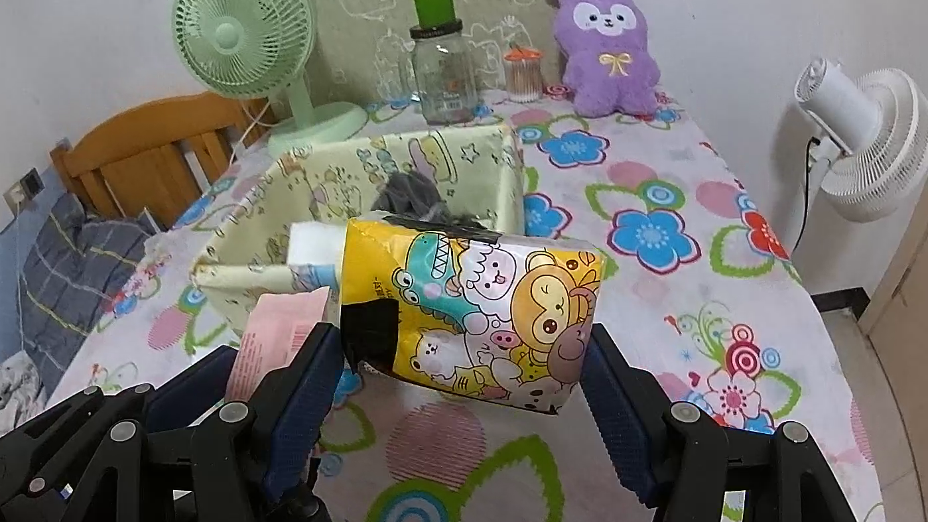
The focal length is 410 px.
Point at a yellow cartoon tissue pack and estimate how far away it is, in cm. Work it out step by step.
Position in the image: (479, 314)
Opposite edges: (340, 296), (590, 330)
Apparent size = √((590 - 340)² + (330 - 296)²) = 252 px
Real size ≈ 7.1 cm
Distance = focal length · real size / apparent size = 410 · 7.1 / 252 = 11.6 cm
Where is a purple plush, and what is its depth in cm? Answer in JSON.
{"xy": [611, 71], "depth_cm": 48.9}
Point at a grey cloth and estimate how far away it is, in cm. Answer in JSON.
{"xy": [408, 194], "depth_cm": 29.6}
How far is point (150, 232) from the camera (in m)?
0.86
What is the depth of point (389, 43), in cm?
64.5
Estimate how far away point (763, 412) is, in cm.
17.8
